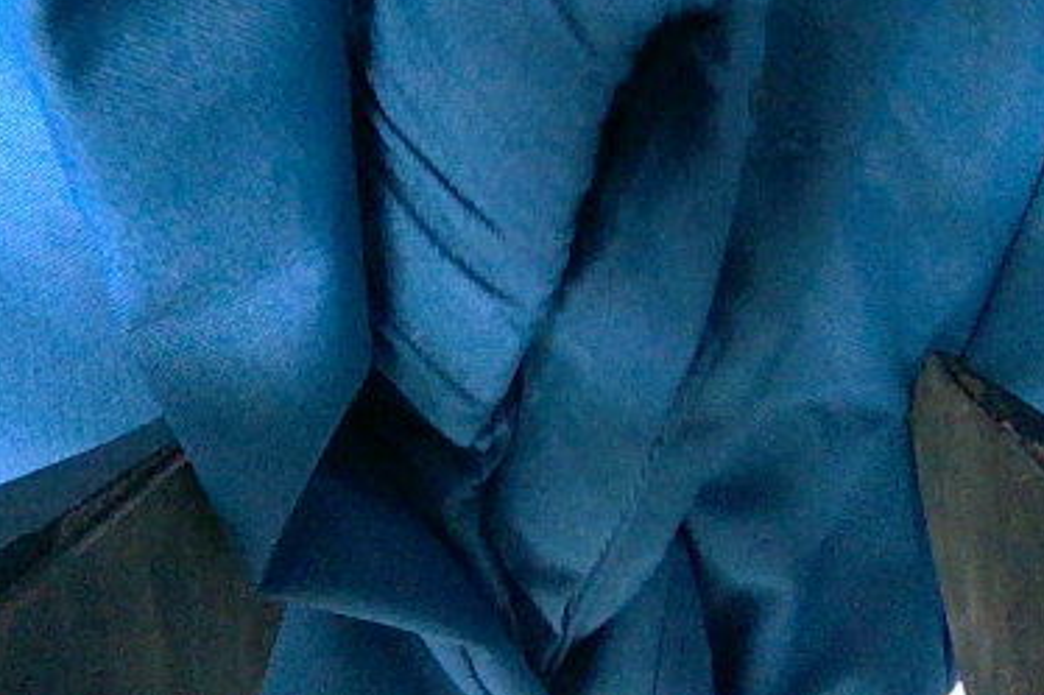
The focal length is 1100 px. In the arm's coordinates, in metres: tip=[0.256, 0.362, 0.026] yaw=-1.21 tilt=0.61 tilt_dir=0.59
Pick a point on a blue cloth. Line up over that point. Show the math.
Blue cloth: pixel (537, 23)
Going straight down, the gripper lands at: (619, 383)
Error right in the picture ≈ -0.001 m
Error up in the picture ≈ 0.051 m
Picture right, in the arm's axes = (cos(yaw), sin(yaw)) = (cos(-1.21), sin(-1.21)) = (0.353, -0.936)
Picture up, in the arm's axes = (-sin(yaw), cos(yaw)) = (0.936, 0.353)
Move = error right × picture right + error up × picture up = -0.001 × (0.353, -0.936) + 0.051 × (0.936, 0.353) = (0.047, 0.019) m
Target = tip + move = (0.256, 0.362) + (0.047, 0.019) = (0.303, 0.381) m
Length of the move = √(0.047² + 0.019²) = 0.051 m
Lined up to begin with (within 0.02 m)? 0.051 ≥ 0.02, so no
